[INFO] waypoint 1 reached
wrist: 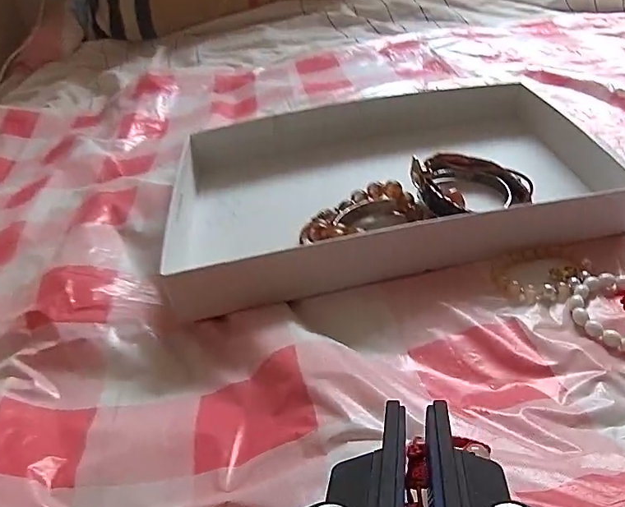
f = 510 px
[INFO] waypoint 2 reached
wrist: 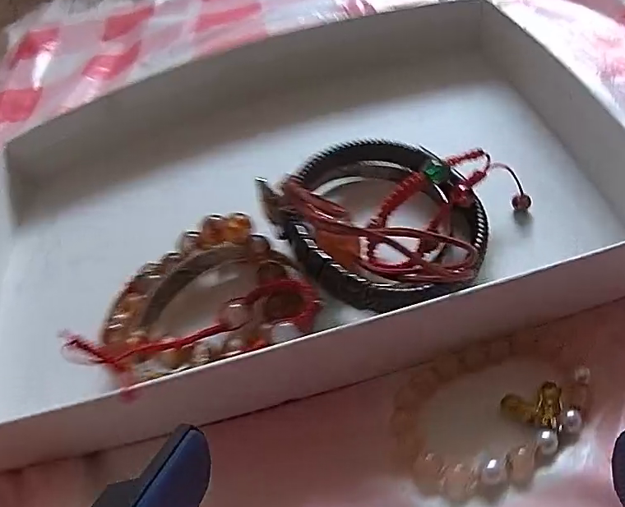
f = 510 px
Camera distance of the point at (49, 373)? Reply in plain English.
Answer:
Approximately 7.4 inches.
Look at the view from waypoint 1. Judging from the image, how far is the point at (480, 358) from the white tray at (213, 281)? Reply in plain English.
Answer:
It's about 5.6 inches.
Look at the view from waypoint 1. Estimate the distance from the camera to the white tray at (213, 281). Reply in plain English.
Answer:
It's 10.4 inches away.
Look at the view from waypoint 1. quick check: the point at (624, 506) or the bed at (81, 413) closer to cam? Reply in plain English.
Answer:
The nearer one is the point at (624, 506).
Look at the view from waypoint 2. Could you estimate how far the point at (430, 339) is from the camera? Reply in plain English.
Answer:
The depth is 5.6 inches.
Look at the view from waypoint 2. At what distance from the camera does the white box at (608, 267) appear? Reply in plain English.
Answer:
The depth is 5.3 inches.
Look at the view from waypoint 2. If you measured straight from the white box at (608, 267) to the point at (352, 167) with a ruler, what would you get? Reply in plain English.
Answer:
That's roughly 4.4 inches.
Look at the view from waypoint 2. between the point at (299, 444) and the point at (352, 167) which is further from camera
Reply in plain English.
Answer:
It's the point at (352, 167).
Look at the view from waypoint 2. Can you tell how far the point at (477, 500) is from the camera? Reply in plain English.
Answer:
Estimated at 4.7 inches.
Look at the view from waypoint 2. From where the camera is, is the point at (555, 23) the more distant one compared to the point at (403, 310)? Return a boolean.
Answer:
True
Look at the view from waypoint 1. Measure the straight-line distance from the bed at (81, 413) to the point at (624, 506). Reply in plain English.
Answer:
They're about 9.4 inches apart.
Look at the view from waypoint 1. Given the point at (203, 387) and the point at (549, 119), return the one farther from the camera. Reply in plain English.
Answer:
The point at (549, 119) is the more distant one.
